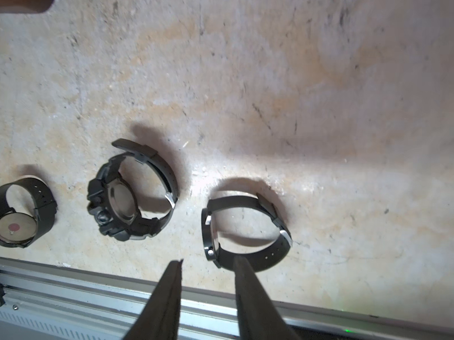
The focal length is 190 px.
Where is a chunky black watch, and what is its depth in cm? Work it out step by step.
Location: (263, 259)
Edges: (202, 237), (287, 229)
Apparent size = √((287 − 202)² + (237 − 229)²) = 85 px
Real size ≈ 6.4 cm
Distance from the camera = focal length × real size / apparent size = 190 × 6.4 / 85 = 14.3 cm
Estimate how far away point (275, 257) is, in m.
0.153
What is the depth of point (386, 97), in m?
0.121
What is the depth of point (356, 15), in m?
0.113
